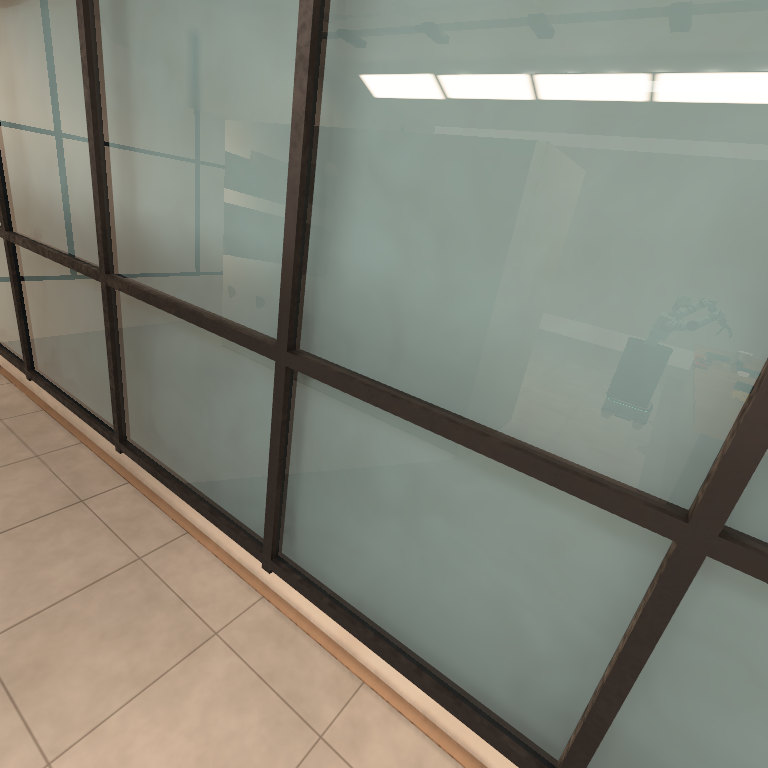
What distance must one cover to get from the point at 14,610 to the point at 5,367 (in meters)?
2.71

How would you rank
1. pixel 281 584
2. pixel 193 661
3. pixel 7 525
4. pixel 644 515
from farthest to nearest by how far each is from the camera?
pixel 7 525, pixel 281 584, pixel 193 661, pixel 644 515

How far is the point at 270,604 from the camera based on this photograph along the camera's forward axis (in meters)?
2.00

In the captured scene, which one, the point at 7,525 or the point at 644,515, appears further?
the point at 7,525

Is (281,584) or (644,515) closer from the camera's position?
(644,515)

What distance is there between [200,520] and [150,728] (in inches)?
37.77

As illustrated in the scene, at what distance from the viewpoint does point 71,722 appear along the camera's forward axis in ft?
4.81

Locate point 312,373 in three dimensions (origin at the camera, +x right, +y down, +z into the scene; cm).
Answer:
(-22.7, -3.3, 137.9)

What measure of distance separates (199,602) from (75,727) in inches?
22.21

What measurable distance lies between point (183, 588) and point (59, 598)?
19.30 inches

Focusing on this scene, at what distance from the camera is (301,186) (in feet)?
4.08

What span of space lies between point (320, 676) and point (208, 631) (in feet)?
1.69

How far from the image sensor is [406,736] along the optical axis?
1587mm

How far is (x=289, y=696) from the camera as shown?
165.0cm

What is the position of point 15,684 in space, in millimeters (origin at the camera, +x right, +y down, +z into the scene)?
(-1313, 1070, 1544)

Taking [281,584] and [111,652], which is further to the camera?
[281,584]

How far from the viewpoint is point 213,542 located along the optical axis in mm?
2275

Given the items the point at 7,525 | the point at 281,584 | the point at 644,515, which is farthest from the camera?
the point at 7,525

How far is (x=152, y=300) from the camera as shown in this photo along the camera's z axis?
1823mm

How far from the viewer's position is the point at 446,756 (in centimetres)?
154.9

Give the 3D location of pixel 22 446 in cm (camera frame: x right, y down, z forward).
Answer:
(-230.9, 39.9, 276.9)

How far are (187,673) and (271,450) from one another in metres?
0.94

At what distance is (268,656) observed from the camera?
1.78 meters
